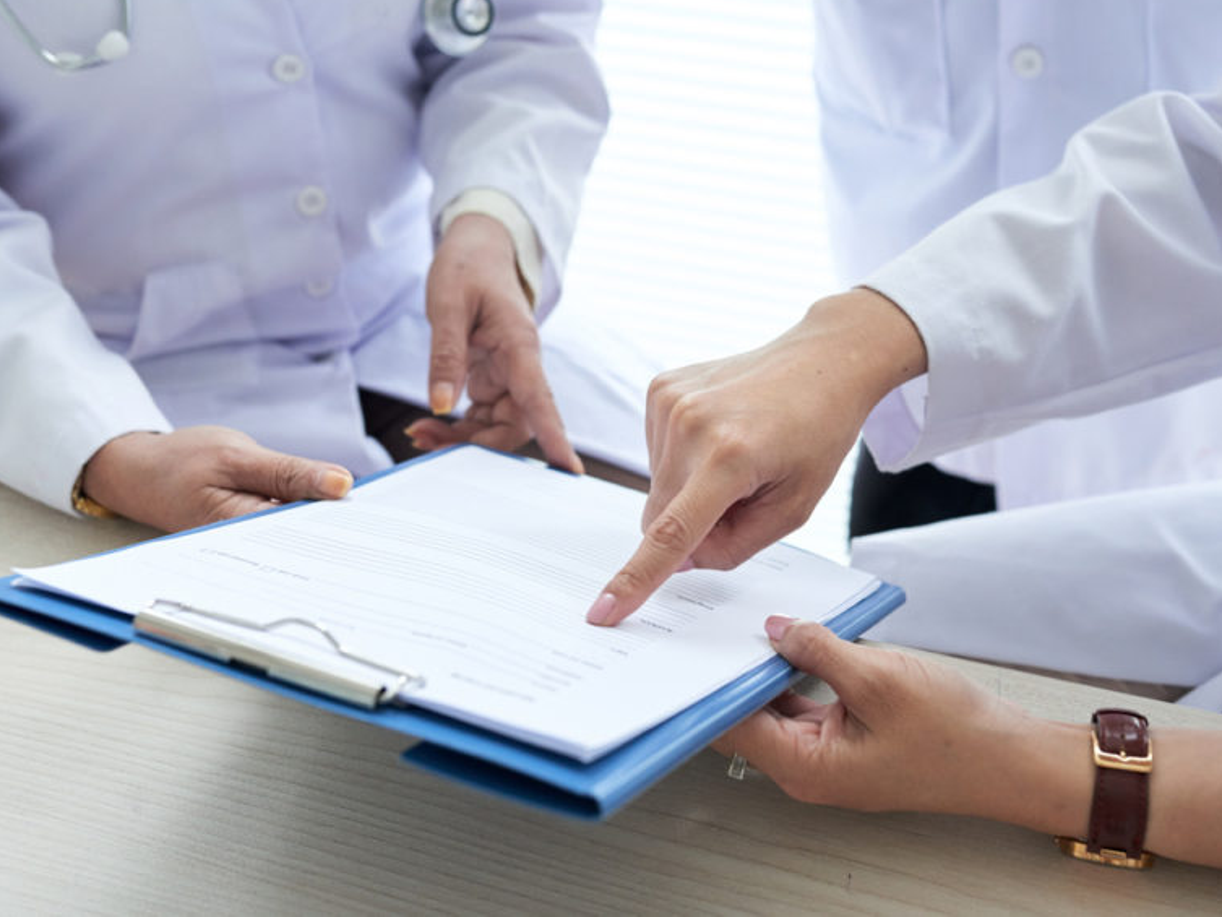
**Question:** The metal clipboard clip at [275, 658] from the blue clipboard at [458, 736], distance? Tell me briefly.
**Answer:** 6.7 centimetres or so.

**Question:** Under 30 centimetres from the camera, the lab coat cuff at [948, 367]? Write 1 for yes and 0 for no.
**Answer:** 0

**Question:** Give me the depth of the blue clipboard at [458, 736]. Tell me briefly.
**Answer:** Around 60.9 centimetres.

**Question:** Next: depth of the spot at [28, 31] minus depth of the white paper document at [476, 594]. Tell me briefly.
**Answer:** Around 23.3 centimetres, I think.

